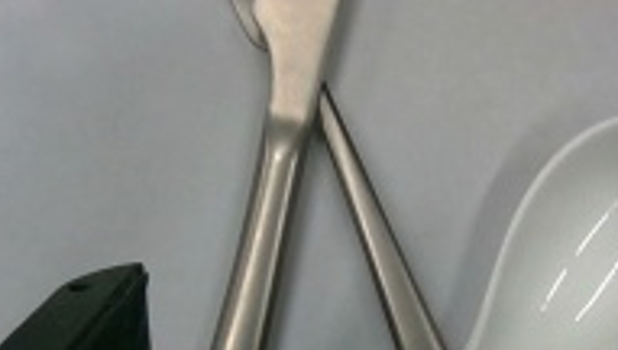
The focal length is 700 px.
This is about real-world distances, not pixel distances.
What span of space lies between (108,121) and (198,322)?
0.181ft

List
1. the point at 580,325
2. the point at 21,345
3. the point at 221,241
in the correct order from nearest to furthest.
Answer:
the point at 21,345 < the point at 580,325 < the point at 221,241

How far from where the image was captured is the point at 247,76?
7.00 inches

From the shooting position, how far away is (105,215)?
16.9cm

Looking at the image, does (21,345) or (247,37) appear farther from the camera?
(247,37)

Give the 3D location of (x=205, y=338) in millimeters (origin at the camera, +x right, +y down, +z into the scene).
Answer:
(-24, 37, 158)

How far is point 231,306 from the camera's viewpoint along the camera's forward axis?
155mm

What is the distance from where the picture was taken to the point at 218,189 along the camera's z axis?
169 mm

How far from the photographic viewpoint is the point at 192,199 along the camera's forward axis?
6.64 inches

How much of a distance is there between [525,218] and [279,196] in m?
0.054

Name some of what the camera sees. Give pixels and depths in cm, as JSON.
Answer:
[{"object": "knife", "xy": [273, 241], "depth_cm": 15.8}, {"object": "fork", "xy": [409, 338], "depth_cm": 15.0}, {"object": "white spoon", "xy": [551, 306], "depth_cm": 14.2}]

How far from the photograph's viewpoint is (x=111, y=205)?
0.170 meters

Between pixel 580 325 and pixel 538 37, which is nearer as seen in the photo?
pixel 580 325

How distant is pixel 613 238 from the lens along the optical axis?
0.145 meters

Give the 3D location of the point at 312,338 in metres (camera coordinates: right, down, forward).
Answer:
(0.001, 0.037, 0.155)

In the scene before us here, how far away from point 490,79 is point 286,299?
0.072m

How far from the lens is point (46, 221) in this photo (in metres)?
0.170
